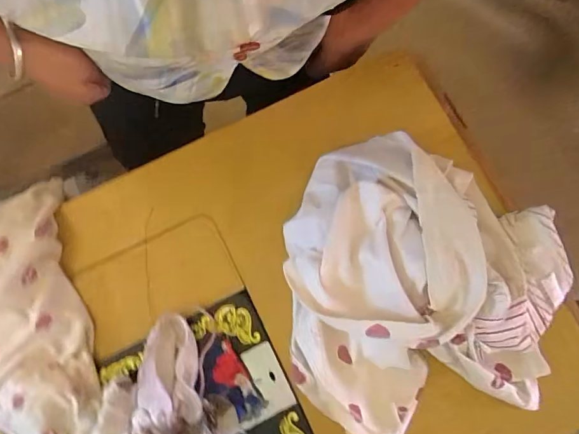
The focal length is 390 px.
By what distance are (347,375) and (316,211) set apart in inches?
6.18

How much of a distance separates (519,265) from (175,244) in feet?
1.102

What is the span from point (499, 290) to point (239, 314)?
23.8cm

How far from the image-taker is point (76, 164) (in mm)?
724

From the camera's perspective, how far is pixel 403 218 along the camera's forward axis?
35.8 centimetres

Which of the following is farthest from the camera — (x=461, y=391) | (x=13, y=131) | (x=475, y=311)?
(x=13, y=131)

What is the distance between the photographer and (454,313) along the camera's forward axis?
0.343 m

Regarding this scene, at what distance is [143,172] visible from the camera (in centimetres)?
43.0

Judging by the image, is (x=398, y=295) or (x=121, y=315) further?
(x=121, y=315)

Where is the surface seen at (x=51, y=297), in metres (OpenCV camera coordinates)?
(-0.232, 0.079, 0.382)

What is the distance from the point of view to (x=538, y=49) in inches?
15.09

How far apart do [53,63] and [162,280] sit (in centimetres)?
22.8

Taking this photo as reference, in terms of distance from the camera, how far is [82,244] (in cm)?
40.9

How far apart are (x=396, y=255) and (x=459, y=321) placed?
2.95 inches

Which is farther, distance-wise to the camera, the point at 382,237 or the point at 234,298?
the point at 234,298

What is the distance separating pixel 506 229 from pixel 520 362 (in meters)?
0.123

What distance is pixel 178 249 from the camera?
0.412 m

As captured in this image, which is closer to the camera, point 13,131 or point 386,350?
point 386,350

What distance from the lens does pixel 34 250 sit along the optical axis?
0.391 meters

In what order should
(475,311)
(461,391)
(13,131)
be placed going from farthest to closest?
(13,131), (461,391), (475,311)

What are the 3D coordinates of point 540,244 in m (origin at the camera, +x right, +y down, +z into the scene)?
(0.235, 0.026, 0.377)

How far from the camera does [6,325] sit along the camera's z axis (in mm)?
364

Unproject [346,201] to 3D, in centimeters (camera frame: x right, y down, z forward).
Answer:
(5.3, -1.4, 36.6)
